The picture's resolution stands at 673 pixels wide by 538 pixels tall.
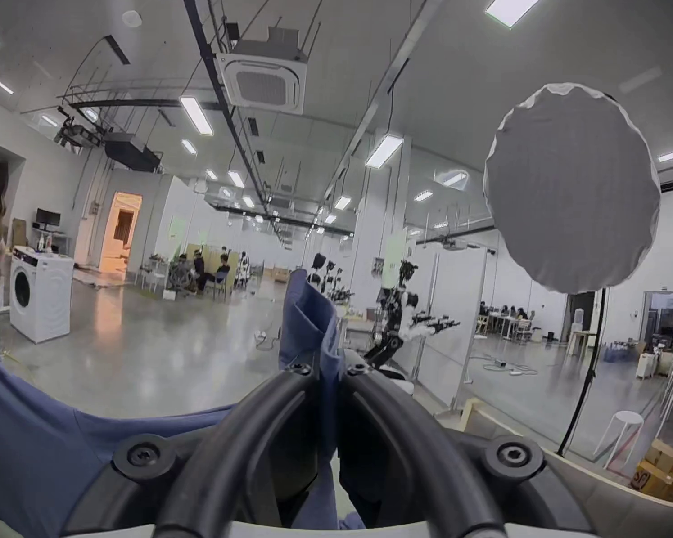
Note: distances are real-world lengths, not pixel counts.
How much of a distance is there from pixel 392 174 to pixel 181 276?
6.088 meters

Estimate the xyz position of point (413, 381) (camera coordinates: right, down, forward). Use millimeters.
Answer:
(1058, 1570, 3255)

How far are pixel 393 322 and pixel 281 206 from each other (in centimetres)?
655.1

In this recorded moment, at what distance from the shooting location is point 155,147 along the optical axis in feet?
18.873

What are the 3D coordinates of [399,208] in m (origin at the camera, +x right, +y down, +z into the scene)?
(1.626, -1.535, 6.320)

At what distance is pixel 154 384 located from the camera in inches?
72.97

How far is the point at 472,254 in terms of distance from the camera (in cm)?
255.3

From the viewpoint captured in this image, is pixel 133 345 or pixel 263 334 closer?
pixel 133 345

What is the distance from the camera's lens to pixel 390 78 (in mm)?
3134

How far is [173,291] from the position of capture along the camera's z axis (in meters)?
5.199

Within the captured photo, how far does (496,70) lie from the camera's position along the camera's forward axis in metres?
3.048

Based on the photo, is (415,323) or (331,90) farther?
(331,90)

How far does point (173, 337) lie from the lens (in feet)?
10.261

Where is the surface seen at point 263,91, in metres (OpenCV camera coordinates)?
(-0.899, -2.192, 2.573)

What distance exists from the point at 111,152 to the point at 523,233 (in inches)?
318.42

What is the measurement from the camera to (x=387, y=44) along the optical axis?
3.225 metres

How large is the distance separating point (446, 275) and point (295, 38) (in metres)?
4.750

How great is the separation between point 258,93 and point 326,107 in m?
3.379

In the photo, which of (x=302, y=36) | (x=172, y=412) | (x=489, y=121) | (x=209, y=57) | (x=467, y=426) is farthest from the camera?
(x=489, y=121)

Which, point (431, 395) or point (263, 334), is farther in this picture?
point (263, 334)

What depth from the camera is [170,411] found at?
1.593 metres

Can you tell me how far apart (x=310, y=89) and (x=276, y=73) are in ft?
10.408

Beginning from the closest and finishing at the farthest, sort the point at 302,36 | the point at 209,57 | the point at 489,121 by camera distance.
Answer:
the point at 209,57
the point at 302,36
the point at 489,121
